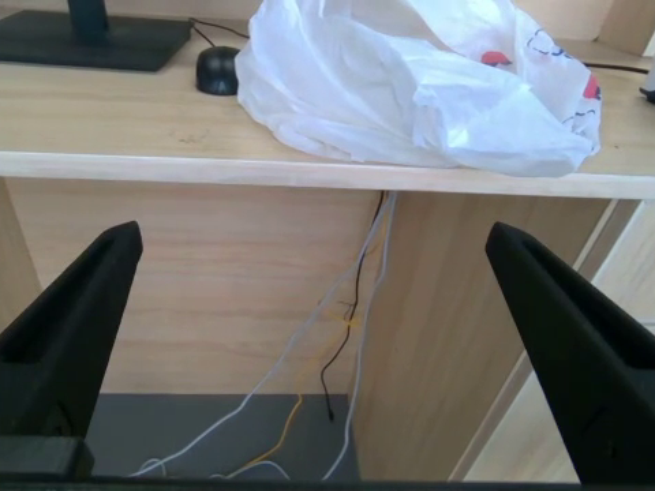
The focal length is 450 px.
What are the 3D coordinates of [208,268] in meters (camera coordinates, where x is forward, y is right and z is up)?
(0.921, -0.259, -0.048)

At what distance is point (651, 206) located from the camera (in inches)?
15.47

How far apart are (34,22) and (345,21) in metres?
0.459

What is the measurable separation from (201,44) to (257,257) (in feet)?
1.542

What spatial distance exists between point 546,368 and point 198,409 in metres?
1.150

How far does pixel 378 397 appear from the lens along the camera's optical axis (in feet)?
3.101

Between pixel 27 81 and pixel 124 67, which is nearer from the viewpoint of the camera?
pixel 27 81

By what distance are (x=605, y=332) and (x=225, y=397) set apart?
115.8 cm

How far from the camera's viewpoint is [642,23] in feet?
2.327

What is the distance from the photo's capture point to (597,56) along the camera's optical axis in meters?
0.685

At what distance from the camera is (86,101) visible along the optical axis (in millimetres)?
368

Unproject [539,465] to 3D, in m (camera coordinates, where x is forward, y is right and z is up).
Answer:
(0.601, 0.278, -0.291)

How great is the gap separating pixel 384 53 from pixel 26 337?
0.222 m

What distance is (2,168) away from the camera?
0.942 feet

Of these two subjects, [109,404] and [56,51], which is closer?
[56,51]

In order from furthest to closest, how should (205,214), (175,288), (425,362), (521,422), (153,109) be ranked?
(175,288)
(205,214)
(425,362)
(521,422)
(153,109)

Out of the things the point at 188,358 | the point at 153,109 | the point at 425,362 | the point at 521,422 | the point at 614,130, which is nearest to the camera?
the point at 153,109

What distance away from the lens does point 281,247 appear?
912mm

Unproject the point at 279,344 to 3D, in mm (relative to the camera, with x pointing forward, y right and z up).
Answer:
(1080, -124, -245)

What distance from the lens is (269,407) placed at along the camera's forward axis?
1.141 m

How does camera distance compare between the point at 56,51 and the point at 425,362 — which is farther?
the point at 425,362

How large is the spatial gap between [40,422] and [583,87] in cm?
44.0

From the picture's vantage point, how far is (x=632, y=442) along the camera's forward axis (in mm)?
79
